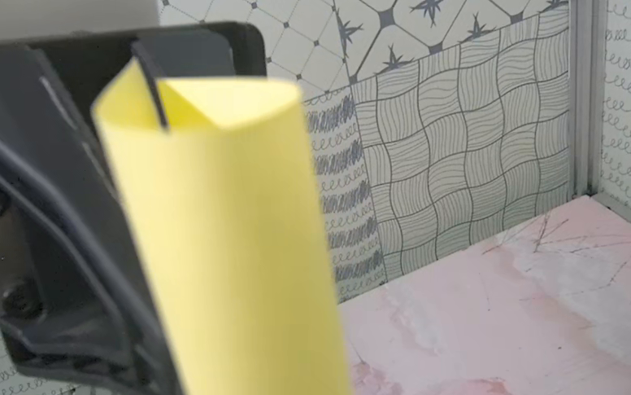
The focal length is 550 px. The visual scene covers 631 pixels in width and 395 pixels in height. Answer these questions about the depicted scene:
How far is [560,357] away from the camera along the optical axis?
58.3 centimetres

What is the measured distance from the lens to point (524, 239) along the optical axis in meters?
0.765

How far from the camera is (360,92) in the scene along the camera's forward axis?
698 mm

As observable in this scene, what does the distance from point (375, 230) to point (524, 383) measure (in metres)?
0.295

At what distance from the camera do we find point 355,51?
0.674 metres

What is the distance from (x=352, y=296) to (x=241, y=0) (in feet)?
1.373

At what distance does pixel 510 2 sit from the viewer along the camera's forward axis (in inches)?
28.09

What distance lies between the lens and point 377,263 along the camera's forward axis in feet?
2.662

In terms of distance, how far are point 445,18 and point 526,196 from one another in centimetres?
30.5

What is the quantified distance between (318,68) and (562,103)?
378 millimetres

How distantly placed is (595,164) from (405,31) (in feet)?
1.210

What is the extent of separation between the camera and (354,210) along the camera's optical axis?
0.763 m

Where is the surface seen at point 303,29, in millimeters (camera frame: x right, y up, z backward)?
(-13, 175, -646)

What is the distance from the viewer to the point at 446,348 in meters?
0.636

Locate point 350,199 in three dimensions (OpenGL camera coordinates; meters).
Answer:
(0.049, -0.006, -0.755)

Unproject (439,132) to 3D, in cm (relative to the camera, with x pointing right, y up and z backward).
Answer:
(17.1, 8.0, -75.6)

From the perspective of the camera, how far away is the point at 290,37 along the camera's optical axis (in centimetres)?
64.5
